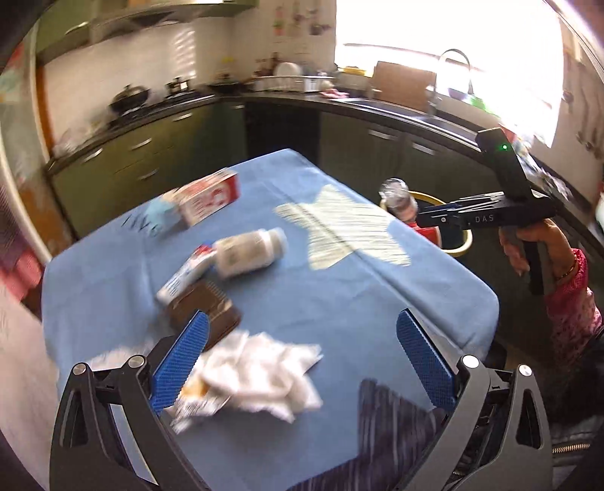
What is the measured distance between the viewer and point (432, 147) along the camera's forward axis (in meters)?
0.684

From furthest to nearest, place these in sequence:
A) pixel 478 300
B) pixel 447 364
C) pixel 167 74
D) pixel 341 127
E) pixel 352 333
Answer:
pixel 167 74 > pixel 341 127 > pixel 478 300 > pixel 352 333 > pixel 447 364

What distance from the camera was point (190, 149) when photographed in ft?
4.531

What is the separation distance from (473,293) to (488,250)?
657 mm

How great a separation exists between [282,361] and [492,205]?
27.3cm

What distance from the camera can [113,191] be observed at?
107.8cm

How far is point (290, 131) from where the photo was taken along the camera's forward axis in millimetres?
1112

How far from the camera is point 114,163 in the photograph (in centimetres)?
100.6

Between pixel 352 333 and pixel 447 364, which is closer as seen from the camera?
pixel 447 364

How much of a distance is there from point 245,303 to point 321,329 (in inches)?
3.72

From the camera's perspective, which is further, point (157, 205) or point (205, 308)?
point (157, 205)

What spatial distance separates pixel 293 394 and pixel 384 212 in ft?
1.132

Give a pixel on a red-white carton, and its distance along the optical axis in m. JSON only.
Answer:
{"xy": [208, 198], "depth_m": 0.365}

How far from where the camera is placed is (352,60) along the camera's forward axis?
1.129 metres

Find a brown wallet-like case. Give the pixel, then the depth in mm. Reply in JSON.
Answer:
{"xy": [213, 305], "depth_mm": 229}

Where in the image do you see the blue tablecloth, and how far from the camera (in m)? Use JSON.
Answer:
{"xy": [340, 302], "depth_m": 0.271}

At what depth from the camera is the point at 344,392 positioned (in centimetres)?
19.3

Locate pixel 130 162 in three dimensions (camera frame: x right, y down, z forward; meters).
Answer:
(-1.051, -0.536, 1.092)

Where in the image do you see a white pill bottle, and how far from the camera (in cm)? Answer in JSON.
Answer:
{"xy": [249, 251], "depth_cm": 27.6}

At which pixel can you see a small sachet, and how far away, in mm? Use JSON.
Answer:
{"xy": [185, 274], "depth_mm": 254}

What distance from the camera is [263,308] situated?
26.4 cm

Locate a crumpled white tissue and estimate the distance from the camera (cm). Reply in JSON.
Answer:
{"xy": [257, 374], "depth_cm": 17.7}

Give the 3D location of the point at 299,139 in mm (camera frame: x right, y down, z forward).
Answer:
(-2, -567, 1107)
